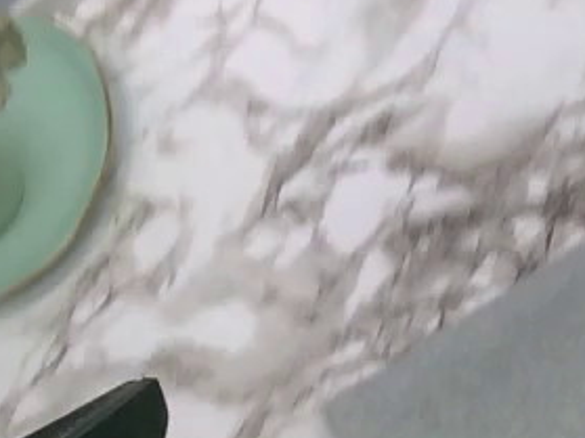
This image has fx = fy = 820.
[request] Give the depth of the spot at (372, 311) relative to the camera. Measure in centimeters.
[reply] About 43.9cm
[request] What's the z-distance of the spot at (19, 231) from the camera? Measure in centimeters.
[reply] About 52.4cm
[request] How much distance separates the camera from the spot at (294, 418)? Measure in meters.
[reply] About 0.434m
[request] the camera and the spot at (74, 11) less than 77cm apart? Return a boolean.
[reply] True
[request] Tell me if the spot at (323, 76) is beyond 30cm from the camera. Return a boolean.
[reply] True
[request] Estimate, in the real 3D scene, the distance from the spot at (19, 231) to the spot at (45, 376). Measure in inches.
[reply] About 3.5in
